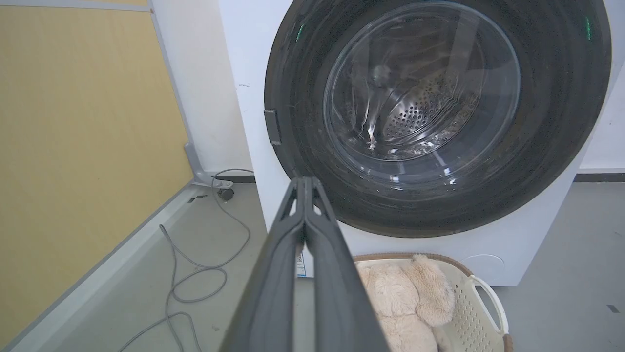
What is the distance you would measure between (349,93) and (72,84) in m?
0.744

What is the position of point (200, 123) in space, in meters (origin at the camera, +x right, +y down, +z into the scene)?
(-0.494, -0.205, 1.069)

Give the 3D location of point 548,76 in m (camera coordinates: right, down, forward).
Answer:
(0.331, -0.130, 0.314)

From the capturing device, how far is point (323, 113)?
432 millimetres

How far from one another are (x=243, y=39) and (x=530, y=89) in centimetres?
43.9

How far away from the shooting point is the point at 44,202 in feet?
1.860

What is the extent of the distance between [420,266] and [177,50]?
1.097m

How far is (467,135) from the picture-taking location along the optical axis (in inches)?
17.44

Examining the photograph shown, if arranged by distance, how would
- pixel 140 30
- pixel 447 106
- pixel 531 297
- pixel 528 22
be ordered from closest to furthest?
1. pixel 528 22
2. pixel 447 106
3. pixel 531 297
4. pixel 140 30

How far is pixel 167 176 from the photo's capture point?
967 millimetres

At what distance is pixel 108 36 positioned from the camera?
699 millimetres

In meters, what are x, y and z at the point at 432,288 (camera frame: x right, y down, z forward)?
(0.230, 0.224, 0.442)

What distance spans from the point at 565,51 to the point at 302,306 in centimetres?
68.8

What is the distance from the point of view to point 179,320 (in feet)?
2.001

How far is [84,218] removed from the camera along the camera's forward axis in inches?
26.12

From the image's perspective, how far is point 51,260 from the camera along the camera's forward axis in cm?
58.2

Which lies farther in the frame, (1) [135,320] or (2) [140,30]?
(2) [140,30]

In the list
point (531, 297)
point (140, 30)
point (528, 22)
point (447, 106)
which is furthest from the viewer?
point (140, 30)

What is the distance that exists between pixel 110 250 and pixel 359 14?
0.951 m

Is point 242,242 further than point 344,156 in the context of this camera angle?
Yes

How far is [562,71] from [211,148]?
1159mm

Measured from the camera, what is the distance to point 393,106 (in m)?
0.442

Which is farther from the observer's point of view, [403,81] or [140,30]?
[140,30]
